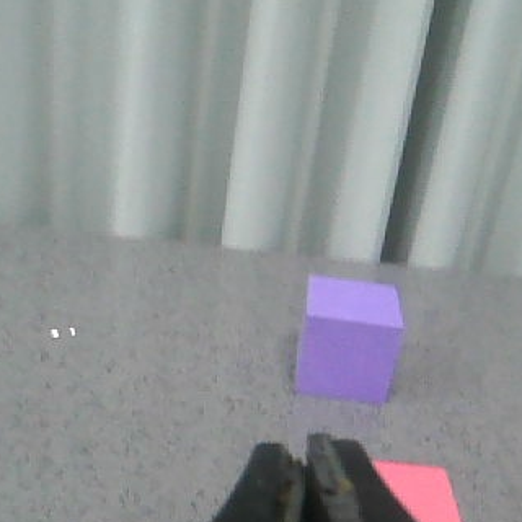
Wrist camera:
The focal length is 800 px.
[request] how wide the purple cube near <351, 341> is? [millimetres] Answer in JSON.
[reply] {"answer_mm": 62}
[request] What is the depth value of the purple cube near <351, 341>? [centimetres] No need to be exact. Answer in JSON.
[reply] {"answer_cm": 50}
